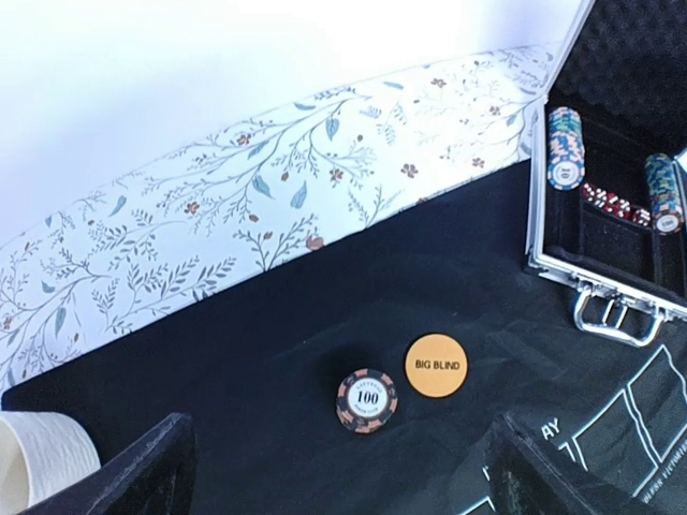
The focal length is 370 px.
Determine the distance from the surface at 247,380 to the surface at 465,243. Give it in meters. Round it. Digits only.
0.21
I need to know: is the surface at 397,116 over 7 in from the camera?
yep
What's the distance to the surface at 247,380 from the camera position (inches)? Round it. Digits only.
10
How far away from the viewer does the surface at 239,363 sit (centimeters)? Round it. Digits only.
27
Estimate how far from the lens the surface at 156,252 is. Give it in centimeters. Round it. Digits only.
31
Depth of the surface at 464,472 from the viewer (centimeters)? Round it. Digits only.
23
